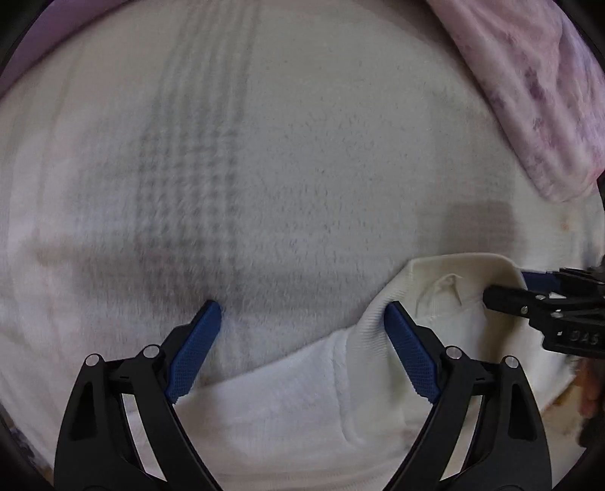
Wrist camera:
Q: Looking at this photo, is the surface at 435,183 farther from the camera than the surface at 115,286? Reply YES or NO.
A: YES
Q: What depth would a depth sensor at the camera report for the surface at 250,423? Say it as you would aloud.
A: Nine centimetres
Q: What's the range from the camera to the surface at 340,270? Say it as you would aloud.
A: Eleven centimetres
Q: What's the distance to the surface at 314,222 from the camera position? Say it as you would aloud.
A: Ten centimetres
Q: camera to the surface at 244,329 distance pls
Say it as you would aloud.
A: Ten centimetres
